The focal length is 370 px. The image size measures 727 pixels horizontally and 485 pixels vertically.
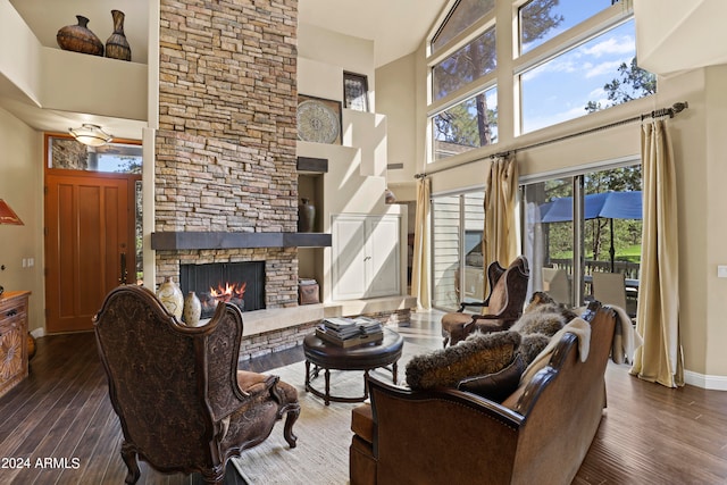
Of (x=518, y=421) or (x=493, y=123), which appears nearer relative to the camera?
(x=518, y=421)

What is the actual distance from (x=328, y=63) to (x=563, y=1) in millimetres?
3526

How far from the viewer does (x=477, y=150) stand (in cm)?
621

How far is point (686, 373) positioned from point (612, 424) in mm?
1433

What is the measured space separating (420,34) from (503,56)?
2.35m

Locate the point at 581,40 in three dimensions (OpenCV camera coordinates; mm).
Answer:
(2736, -2543, 4625)

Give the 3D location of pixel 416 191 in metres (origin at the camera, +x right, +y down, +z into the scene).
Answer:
(1.12, -1.08, 7.77)

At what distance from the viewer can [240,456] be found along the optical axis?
222cm

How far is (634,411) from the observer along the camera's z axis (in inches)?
122

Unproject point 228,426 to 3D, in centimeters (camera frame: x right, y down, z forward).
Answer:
(-73, 99, 198)

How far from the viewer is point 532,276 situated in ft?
17.8

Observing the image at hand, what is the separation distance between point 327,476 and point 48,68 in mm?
5047

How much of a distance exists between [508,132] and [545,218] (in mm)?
1444

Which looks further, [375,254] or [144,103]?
[375,254]

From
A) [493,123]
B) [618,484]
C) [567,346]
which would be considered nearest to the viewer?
[567,346]

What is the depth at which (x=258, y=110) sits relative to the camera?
494cm

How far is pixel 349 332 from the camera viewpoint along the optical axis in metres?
3.19

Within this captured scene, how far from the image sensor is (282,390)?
2.40 meters

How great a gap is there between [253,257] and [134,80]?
2.57m

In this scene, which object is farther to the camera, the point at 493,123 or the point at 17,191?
the point at 493,123

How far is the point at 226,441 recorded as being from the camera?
201 centimetres

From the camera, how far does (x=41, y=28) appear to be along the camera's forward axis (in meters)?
4.69

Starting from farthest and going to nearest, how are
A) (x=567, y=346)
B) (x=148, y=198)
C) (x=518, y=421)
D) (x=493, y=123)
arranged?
(x=493, y=123), (x=148, y=198), (x=567, y=346), (x=518, y=421)
